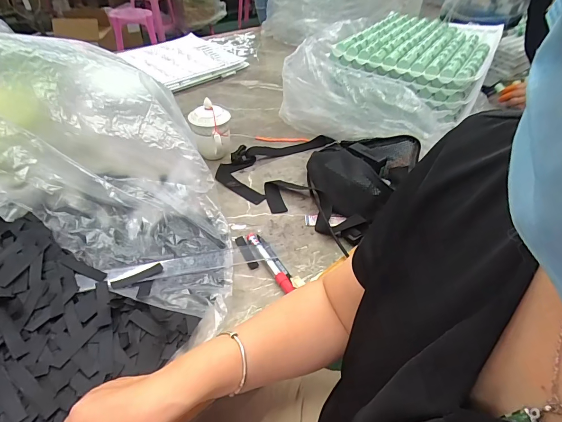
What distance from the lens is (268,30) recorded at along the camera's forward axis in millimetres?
1544

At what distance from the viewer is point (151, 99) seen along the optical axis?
0.591 m

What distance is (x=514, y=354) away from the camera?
190mm

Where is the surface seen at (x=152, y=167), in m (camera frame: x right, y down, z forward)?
(-0.270, -0.091, 0.725)

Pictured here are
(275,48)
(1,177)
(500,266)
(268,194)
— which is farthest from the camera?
(275,48)

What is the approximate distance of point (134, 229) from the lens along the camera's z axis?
55.7cm

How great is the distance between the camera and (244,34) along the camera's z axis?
1.536m

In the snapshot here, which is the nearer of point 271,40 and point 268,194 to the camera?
point 268,194

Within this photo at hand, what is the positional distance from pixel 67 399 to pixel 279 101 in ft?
2.964

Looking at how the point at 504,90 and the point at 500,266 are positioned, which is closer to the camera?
the point at 500,266

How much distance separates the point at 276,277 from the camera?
0.519 metres

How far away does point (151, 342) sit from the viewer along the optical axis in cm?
43.5

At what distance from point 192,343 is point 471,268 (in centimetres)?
34.4

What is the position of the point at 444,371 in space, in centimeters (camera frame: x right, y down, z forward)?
(10.1, 9.9, 21.2)

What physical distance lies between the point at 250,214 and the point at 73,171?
0.980ft

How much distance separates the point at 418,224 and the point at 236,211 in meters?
0.427

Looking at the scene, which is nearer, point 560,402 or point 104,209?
point 560,402

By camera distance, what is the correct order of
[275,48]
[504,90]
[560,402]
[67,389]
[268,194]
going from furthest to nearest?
1. [275,48]
2. [504,90]
3. [268,194]
4. [67,389]
5. [560,402]

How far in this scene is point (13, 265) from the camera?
470 mm

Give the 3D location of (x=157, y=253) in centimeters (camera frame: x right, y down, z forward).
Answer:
(-19.2, 6.6, 53.4)

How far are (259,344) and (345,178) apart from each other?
1.254 feet

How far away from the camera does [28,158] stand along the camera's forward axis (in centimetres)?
52.8

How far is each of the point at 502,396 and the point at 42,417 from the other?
424 millimetres
